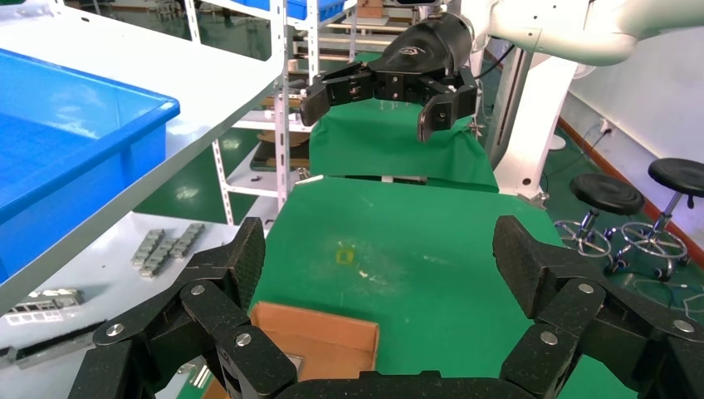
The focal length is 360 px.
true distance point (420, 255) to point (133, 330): 2.1 ft
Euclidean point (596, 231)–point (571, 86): 6.7 ft
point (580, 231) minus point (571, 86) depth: -5.0 ft
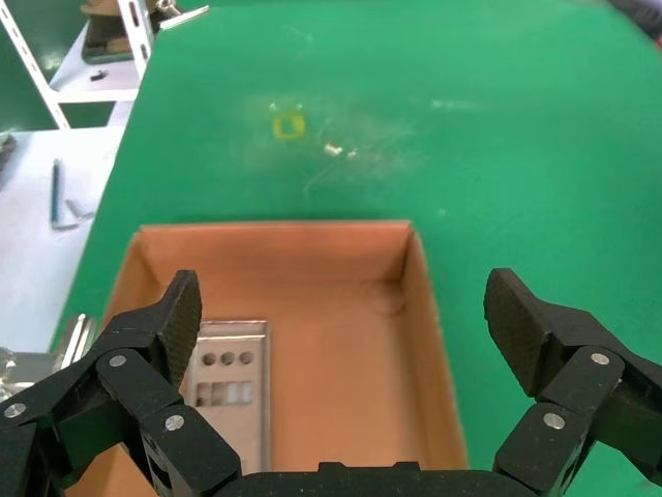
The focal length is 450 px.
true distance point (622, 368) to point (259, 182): 1.1 ft
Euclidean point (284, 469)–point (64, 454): 0.6 ft
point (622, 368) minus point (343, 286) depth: -0.7 ft
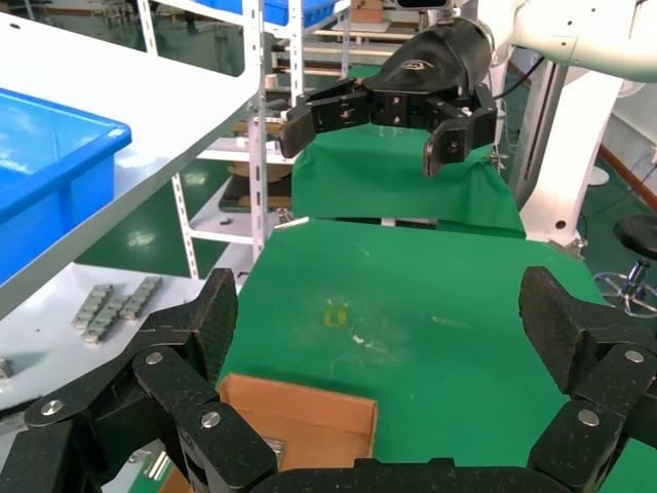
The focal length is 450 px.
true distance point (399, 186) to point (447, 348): 2.8 ft
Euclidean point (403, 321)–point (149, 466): 1.3 ft
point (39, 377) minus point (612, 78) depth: -2.8 ft
